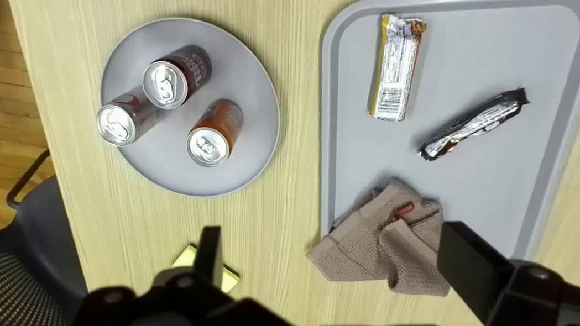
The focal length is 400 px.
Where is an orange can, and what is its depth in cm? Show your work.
Pixel: (213, 134)
Edges: (196, 123), (234, 142)
Size in the image = sqrt((234 - 196)^2 + (142 - 123)^2) = 42 px
Actual size ≈ 5.1 cm
Depth = focal length * actual size / size in the image = 400 * 5.1 / 42 = 48.6 cm
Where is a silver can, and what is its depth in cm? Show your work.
Pixel: (127, 116)
Edges: (114, 99), (143, 134)
Size in the image = sqrt((143 - 114)^2 + (134 - 99)^2) = 45 px
Actual size ≈ 5.3 cm
Depth = focal length * actual size / size in the image = 400 * 5.3 / 45 = 47.1 cm
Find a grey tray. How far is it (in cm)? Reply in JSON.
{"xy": [501, 46], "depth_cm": 47.2}
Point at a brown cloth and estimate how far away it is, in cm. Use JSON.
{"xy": [346, 257], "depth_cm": 63.7}
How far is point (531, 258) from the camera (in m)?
0.595
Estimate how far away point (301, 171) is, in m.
0.607
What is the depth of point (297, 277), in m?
0.711
